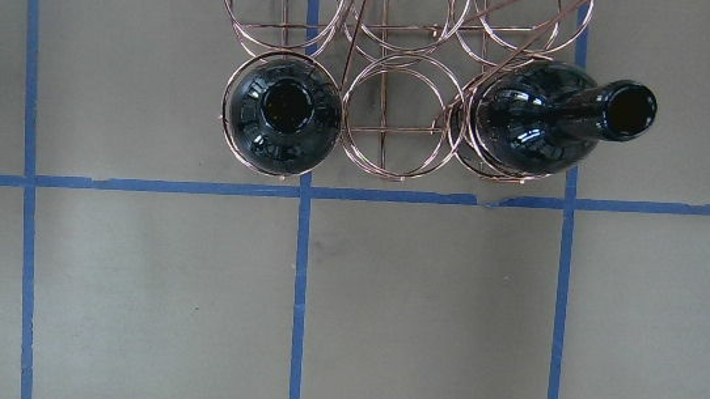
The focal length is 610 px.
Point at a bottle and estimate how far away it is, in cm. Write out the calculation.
Pixel: (542, 115)
Edges: (544, 61), (579, 160)
Size in pixels = sqrt((579 - 544)^2 + (160 - 61)^2) = 105 px
Physical size ≈ 6.5 cm
Depth = focal length * physical size / size in pixels = 610 * 6.5 / 105 = 37.8 cm
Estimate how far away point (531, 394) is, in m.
0.557
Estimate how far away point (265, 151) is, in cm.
36.9
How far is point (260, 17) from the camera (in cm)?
52.5
